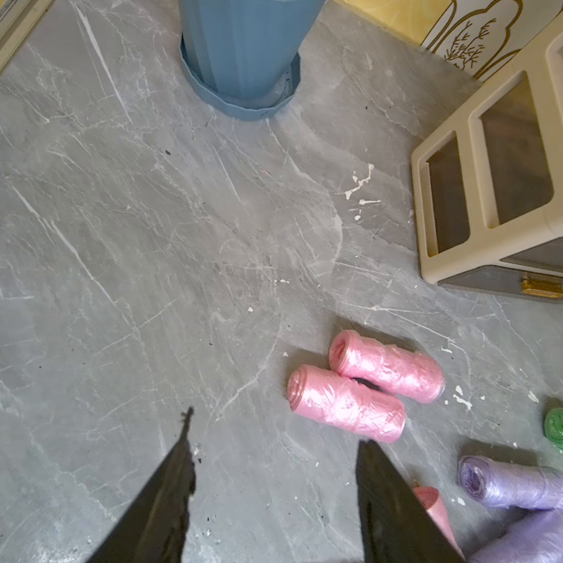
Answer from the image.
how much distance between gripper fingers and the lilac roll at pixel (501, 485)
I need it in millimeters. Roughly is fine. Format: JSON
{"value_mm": 312}
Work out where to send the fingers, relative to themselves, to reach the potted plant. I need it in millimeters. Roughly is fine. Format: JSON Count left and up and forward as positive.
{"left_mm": 19, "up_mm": 133, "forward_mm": 251}
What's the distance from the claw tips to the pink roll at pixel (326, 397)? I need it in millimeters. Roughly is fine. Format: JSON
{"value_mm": 190}
